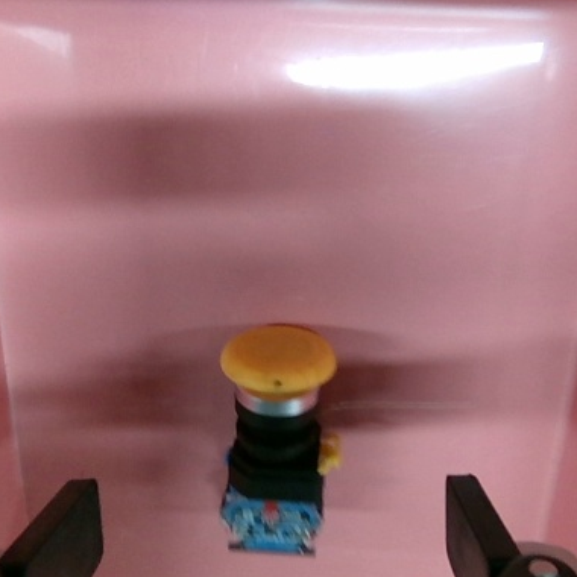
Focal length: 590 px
To center the gripper on the pink bin @ column 480, row 146, go left or right? Return JSON. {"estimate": "right"}
Give me the range from the camera to the pink bin @ column 480, row 146. [meters] Return JSON. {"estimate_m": 0.198}
